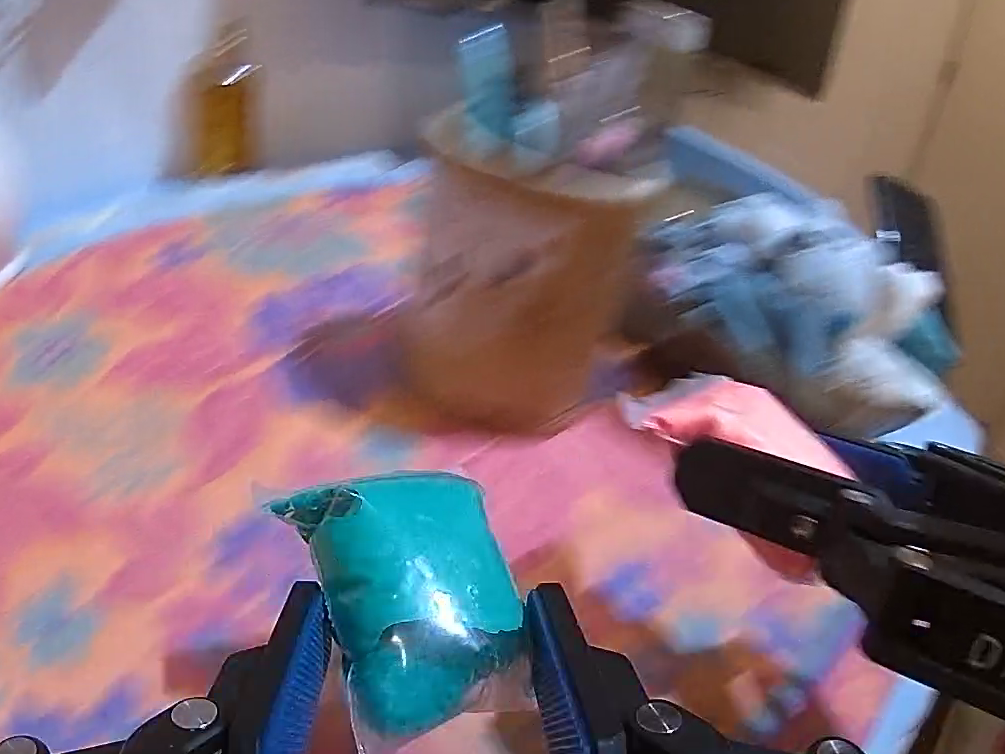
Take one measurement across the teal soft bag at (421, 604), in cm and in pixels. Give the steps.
Physical size ~ 3.5 cm
Edge pixels: (334, 636), (510, 572)
Size in pixels = sqrt((510 - 334)**2 + (636 - 572)**2) = 187 px
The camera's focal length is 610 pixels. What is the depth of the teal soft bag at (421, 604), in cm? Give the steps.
Depth = focal length * physical size / size in pixels = 610 * 3.5 / 187 = 11.4 cm
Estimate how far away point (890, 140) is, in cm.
140.8
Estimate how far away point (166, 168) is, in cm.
43.8
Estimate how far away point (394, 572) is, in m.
0.11
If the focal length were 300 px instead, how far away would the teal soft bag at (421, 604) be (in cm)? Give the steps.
Depth = focal length * physical size / size in pixels = 300 * 3.5 / 187 = 5.6 cm
